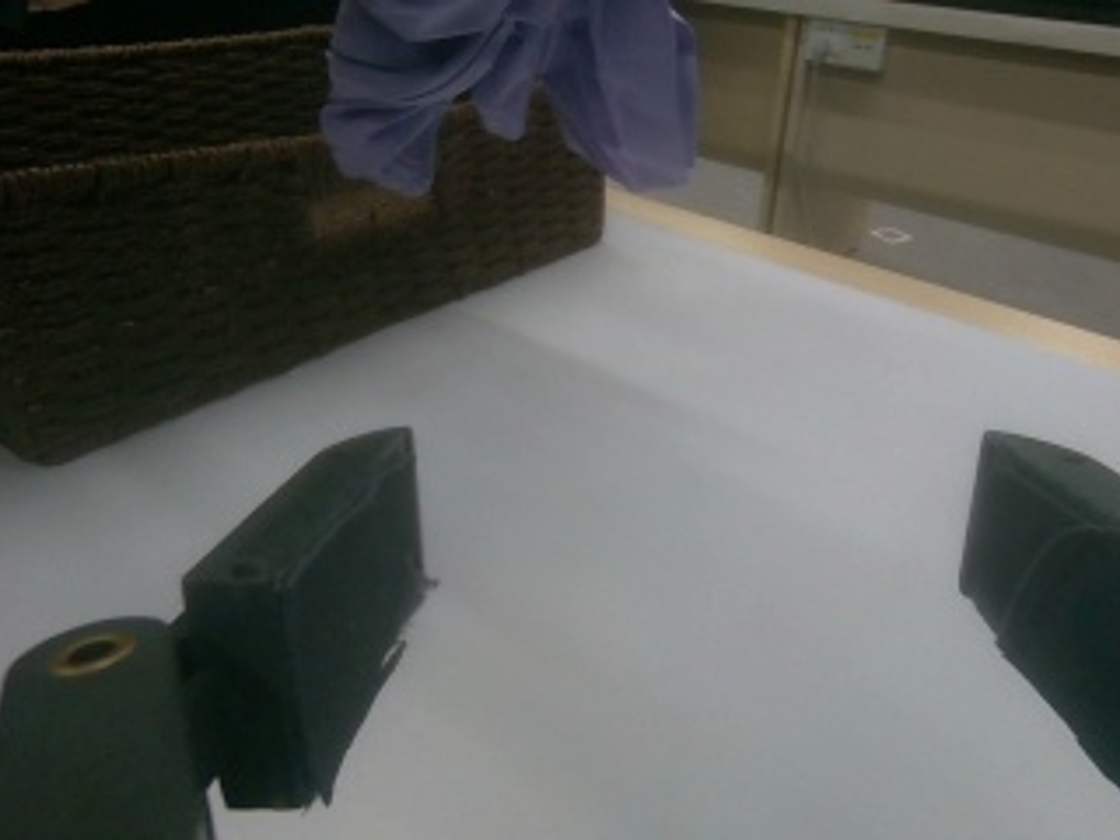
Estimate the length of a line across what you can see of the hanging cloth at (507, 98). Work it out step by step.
Actual size ≈ 13.6 cm
Opposite edges: (330, 98), (698, 98)
Size in pixels = 698 - 330 = 368 px
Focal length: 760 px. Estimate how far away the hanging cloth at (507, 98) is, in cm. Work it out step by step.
Distance from the camera = focal length · actual size / size in pixels = 760 · 13.6 / 368 = 28.1 cm
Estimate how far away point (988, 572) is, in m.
0.092
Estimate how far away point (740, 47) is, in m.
1.747
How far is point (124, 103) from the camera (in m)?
0.513
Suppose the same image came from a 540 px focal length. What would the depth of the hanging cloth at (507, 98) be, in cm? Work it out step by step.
Distance from the camera = focal length · actual size / size in pixels = 540 · 13.6 / 368 = 20.0 cm
